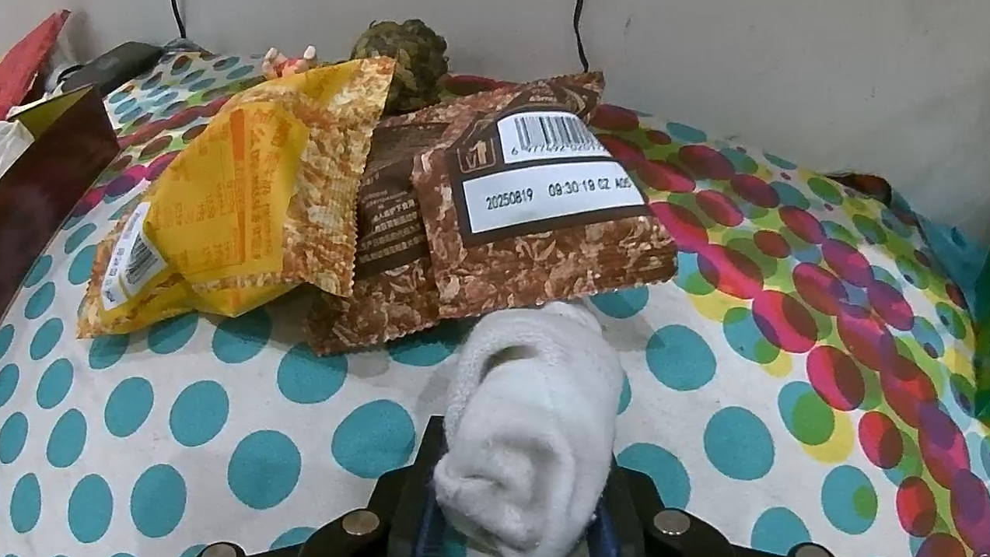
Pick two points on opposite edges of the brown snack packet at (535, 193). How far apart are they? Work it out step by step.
True span ≈ 5.8 cm
Opposite edges: (422, 215), (628, 175)
Span in pixels = sqrt((628 - 422)^2 + (215 - 175)^2) = 210 px
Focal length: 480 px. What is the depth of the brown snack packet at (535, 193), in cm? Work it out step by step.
Distance from the camera = focal length * true span / span in pixels = 480 * 5.8 / 210 = 13.3 cm
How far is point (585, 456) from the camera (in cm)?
8.4
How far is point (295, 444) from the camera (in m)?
0.126
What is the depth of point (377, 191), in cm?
13.6
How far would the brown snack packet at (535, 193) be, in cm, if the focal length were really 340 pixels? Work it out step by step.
Distance from the camera = focal length * true span / span in pixels = 340 * 5.8 / 210 = 9.4 cm
